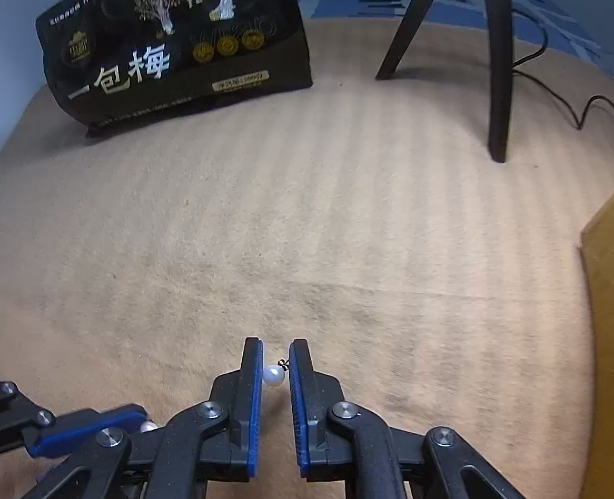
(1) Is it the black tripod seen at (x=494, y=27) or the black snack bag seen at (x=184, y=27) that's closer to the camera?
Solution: The black tripod, I think.
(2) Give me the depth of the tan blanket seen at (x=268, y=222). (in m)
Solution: 0.179 m, roughly.
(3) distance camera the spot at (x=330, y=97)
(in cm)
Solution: Estimated at 23.4 cm.
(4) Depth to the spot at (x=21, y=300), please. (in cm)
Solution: 18.1 cm.
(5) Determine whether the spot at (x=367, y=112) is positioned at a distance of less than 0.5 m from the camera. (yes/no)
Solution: yes
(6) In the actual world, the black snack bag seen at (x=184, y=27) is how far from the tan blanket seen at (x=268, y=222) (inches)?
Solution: ~6.9 in
